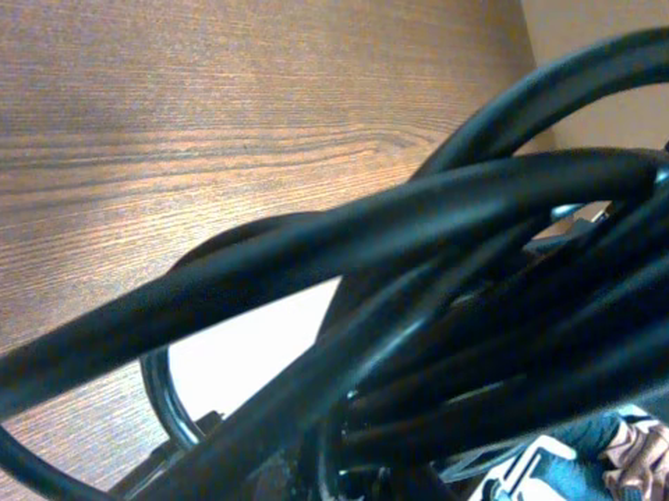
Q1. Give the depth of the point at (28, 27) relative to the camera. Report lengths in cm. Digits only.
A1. 23.6

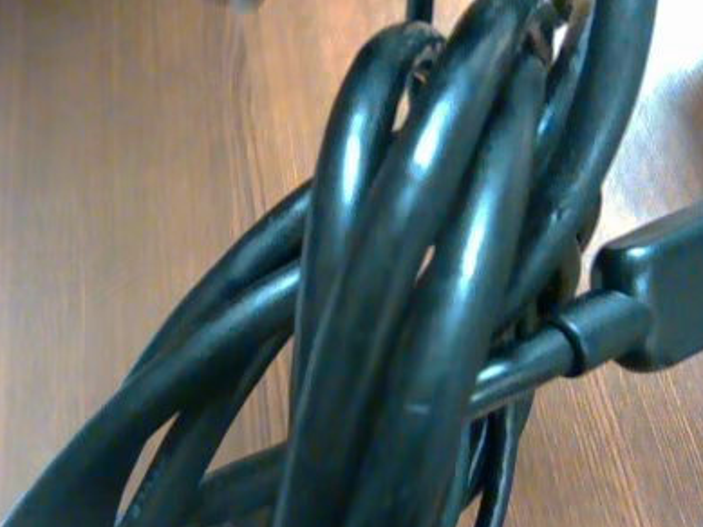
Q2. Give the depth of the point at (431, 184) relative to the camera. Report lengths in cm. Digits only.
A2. 6.1

